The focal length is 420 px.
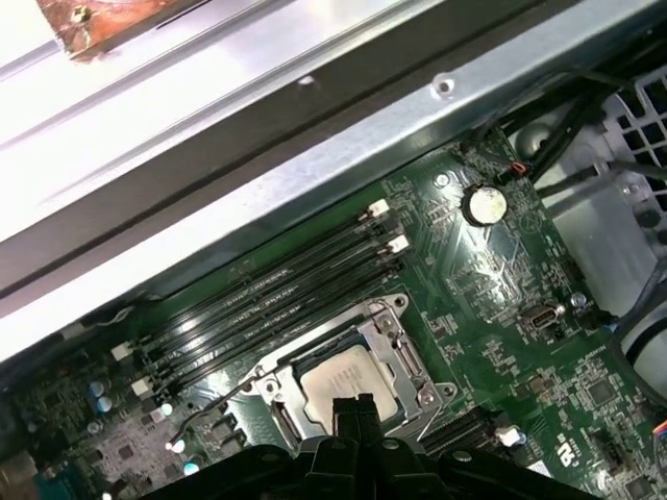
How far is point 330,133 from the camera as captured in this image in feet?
0.244

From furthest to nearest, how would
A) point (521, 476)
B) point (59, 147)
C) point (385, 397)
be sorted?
point (59, 147) > point (385, 397) > point (521, 476)

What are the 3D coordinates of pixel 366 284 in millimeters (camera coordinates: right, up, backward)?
(19, -16, -220)

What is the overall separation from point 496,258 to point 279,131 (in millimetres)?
184

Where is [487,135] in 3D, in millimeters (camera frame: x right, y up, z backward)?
(85, 65, -224)

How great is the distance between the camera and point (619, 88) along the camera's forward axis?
0.720 feet

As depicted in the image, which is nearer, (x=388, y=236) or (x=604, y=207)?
(x=388, y=236)

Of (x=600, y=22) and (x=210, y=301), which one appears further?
(x=210, y=301)

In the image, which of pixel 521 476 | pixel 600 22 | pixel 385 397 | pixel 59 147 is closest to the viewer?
pixel 600 22

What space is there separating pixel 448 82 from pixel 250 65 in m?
0.201

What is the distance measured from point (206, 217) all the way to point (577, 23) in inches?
3.00

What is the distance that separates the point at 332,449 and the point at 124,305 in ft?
0.443

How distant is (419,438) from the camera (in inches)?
8.82

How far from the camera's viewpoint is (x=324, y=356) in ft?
0.716

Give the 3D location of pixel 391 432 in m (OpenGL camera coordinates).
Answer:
(0.032, -0.094, -0.218)

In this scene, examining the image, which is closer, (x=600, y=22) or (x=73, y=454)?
(x=600, y=22)

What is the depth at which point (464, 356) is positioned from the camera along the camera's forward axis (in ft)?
0.740

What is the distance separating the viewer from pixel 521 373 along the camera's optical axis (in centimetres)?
22.7

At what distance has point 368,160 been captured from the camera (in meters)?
0.076

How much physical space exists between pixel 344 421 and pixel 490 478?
2.00 inches

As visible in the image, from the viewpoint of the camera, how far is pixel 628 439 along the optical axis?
0.228 m

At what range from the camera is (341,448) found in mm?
106

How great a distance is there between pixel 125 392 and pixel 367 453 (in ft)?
0.531
